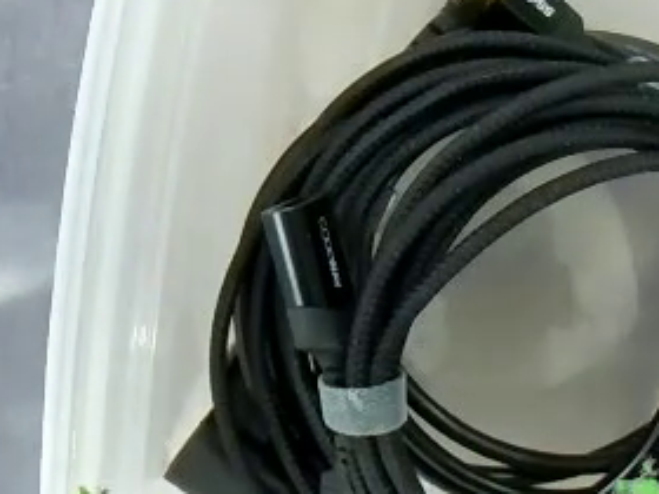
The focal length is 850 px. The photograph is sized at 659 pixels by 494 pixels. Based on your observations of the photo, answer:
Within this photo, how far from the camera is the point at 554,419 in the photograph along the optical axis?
265 millimetres

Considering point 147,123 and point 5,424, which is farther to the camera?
point 5,424

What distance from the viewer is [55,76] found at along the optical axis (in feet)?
3.801

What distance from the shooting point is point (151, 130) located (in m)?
0.179

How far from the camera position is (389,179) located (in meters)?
0.198

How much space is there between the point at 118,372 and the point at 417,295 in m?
0.069

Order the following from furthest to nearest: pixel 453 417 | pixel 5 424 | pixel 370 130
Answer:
pixel 5 424 > pixel 453 417 > pixel 370 130

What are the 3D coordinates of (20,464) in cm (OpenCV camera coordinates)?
(-48.9, 33.7, 125.0)

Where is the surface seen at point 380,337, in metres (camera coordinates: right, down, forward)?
(0.011, 0.020, 0.187)

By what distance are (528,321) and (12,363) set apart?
111.5 centimetres

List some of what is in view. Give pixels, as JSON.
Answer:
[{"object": "cables", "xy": [558, 344]}]

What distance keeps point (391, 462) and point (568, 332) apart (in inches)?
3.79

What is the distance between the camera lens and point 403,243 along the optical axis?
0.182 meters

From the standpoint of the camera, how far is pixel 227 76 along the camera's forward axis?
0.255 metres

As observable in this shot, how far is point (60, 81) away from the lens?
1159 millimetres

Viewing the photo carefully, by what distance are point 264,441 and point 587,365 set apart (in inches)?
4.44

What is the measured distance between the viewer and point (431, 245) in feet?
0.617

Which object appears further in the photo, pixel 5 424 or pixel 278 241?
pixel 5 424
